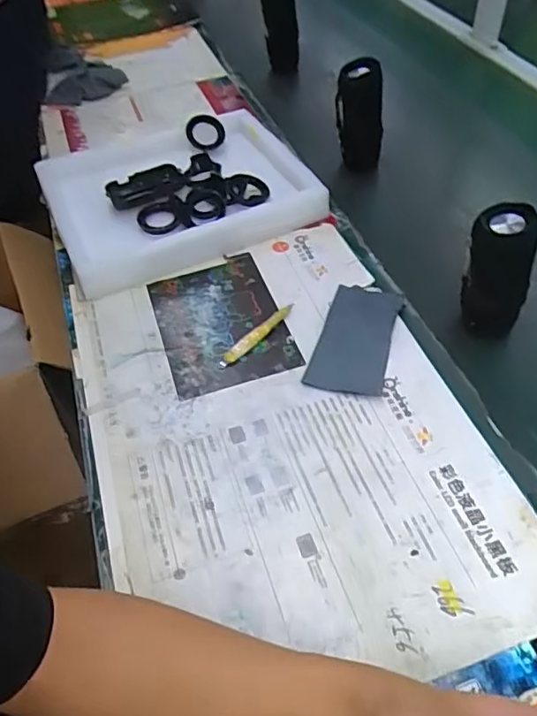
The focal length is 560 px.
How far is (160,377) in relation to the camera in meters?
0.626

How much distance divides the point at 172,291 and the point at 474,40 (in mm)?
935

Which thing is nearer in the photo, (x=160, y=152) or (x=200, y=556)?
(x=200, y=556)

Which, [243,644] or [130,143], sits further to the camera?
[130,143]

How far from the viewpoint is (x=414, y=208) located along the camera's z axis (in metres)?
0.914

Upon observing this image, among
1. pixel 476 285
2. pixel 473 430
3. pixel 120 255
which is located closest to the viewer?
pixel 473 430

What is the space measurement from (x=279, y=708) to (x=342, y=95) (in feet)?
2.581

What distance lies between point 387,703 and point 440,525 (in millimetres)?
183

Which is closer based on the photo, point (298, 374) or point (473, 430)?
point (473, 430)

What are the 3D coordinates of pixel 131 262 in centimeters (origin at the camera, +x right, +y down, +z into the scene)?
(-18.5, -12.9, 75.5)

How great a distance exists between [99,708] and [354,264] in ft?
1.779

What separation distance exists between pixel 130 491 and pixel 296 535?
163 millimetres

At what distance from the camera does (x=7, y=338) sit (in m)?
0.961

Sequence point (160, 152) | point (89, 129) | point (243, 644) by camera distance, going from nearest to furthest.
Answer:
point (243, 644), point (160, 152), point (89, 129)

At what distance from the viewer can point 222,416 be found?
0.583 metres

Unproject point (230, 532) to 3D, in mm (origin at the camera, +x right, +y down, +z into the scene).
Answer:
(-34, 156, 501)

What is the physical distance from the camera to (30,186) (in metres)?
1.269

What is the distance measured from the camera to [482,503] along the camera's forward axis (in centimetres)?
50.6

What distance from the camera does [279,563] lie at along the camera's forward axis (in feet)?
1.587

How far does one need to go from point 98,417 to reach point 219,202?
0.348 m

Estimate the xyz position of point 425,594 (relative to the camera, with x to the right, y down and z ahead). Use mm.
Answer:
(128, 193, 458)

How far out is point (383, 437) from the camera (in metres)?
0.559

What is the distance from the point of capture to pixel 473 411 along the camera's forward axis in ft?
1.850
